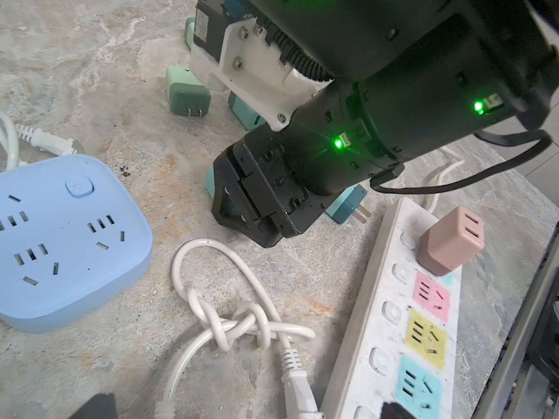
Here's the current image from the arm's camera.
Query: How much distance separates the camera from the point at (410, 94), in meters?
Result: 0.143m
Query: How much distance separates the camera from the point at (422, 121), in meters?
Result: 0.147m
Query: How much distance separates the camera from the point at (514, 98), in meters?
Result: 0.131m
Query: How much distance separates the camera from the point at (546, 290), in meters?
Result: 0.405m
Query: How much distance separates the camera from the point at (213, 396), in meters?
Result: 0.189m
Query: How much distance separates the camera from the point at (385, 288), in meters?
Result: 0.261m
